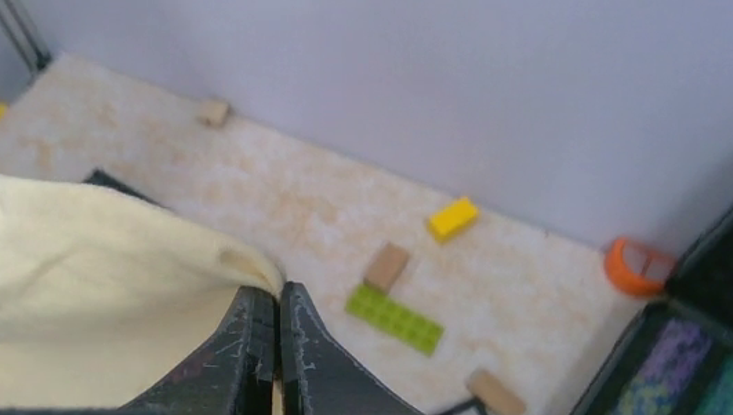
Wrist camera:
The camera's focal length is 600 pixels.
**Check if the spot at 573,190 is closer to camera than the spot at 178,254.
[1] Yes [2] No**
2

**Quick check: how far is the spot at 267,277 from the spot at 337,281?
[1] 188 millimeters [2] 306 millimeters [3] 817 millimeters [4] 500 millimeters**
4

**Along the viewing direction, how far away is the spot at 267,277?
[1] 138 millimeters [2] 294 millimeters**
1

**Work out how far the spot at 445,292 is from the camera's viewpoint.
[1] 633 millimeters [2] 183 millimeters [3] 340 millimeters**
1

